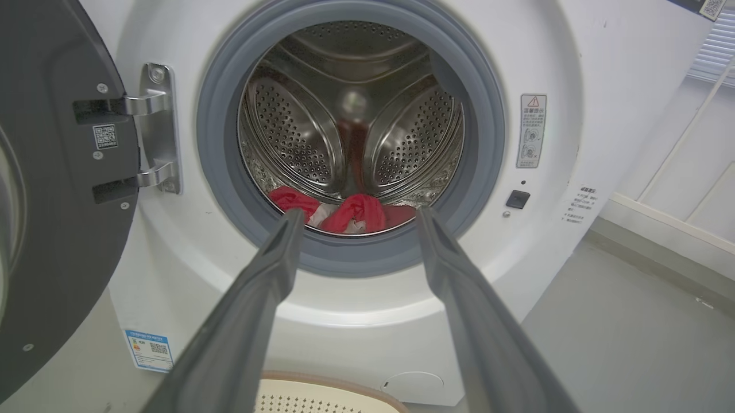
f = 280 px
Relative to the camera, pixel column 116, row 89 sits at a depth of 23.1 centimeters.
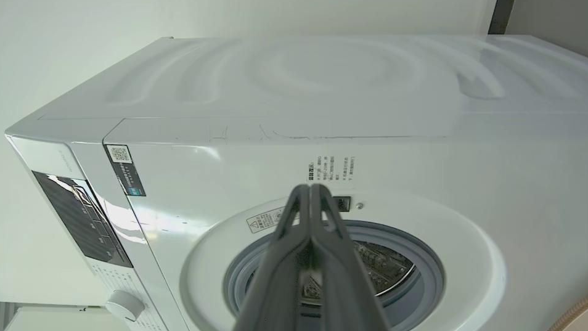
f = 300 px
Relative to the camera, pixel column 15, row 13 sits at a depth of 82.0 centimeters.
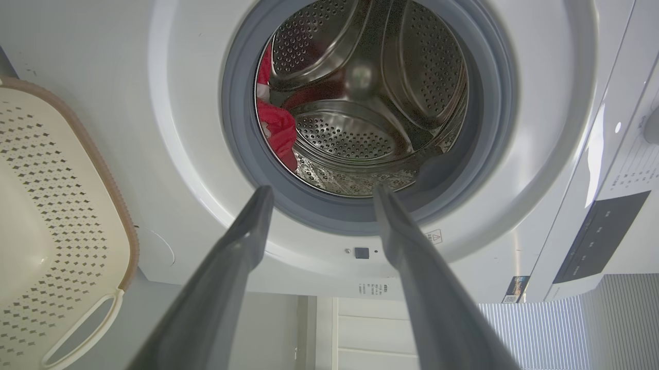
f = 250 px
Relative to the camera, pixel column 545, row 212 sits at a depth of 30.7 centimeters.
